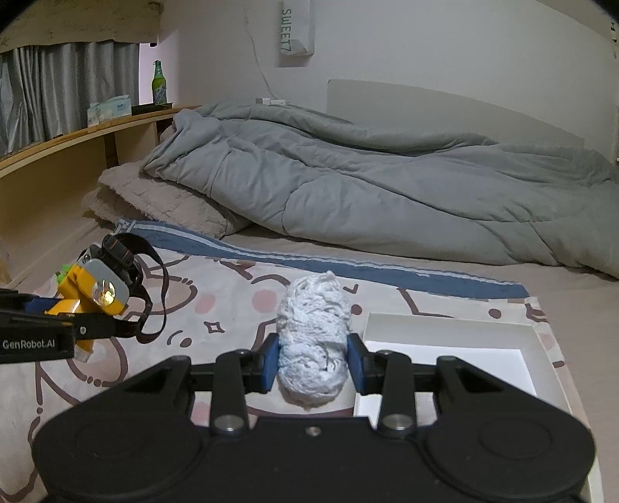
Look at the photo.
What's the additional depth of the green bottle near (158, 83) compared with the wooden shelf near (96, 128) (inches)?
14.2 in.
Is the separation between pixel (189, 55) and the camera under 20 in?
No.
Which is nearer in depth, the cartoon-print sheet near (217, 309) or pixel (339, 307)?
Pixel (339, 307).
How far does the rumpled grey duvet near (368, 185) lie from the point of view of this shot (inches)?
26.9 in.
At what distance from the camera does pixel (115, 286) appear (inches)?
6.6 in.
